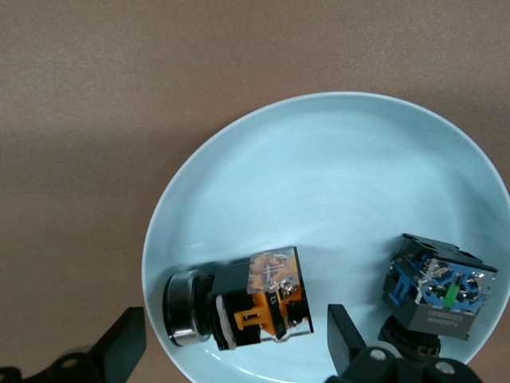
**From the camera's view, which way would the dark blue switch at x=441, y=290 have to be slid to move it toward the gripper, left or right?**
left

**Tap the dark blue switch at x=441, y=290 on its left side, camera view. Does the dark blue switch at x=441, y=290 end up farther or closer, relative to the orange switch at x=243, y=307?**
farther

